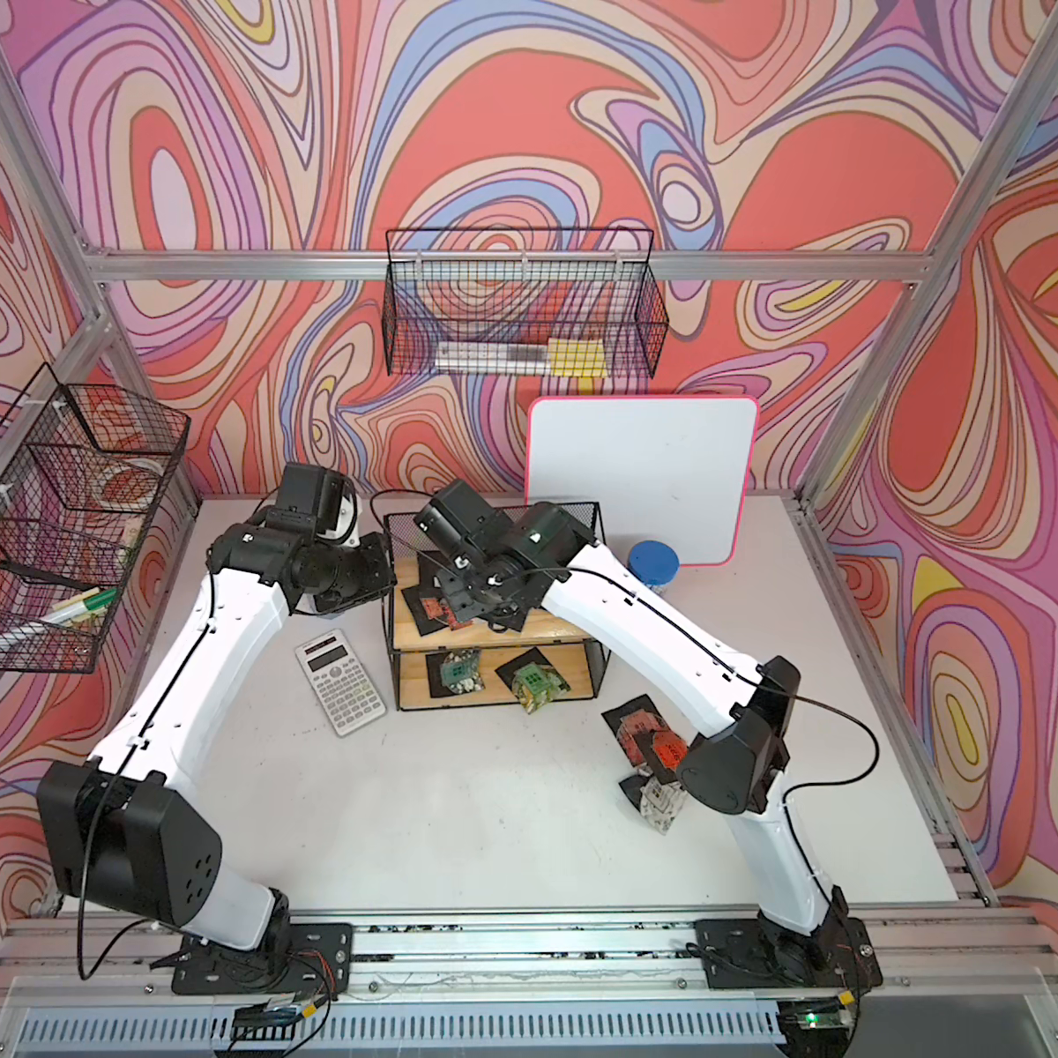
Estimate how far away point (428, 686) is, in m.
0.955
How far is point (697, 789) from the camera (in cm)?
55.9
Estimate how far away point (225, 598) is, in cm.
52.0
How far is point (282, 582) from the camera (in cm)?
54.5
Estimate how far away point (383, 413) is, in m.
1.130
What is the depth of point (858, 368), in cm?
105.9
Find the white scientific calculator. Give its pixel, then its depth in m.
(337, 677), 0.971 m
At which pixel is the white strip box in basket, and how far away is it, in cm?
(453, 360), 83.6 cm
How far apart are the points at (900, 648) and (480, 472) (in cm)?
75.5
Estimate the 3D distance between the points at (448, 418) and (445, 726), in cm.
53.4
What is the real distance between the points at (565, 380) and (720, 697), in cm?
70.7
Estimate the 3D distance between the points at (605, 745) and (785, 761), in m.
0.365
